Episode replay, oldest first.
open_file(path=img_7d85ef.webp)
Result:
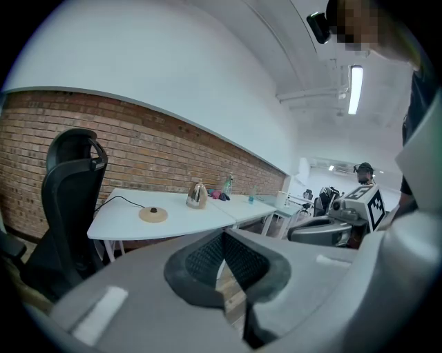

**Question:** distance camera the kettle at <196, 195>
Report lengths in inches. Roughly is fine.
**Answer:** 30

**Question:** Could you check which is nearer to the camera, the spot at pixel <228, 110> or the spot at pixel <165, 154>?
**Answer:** spot at pixel <165, 154>

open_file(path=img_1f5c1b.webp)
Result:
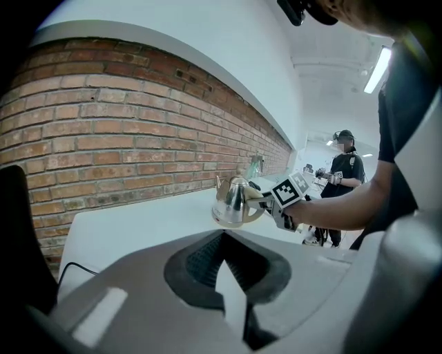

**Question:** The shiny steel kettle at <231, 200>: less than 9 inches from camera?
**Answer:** No

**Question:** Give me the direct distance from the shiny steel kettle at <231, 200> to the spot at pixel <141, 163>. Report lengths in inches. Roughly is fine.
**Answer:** 16

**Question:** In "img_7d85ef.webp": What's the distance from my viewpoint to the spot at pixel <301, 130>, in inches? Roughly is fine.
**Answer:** 122

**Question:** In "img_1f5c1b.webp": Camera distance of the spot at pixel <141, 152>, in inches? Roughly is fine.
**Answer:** 15

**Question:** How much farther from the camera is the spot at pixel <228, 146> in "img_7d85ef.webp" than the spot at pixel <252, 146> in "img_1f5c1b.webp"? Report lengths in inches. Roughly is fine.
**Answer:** 13

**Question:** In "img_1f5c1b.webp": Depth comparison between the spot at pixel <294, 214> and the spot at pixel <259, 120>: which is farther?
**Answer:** spot at pixel <259, 120>

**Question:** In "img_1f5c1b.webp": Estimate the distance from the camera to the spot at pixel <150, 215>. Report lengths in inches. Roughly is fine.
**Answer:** 14

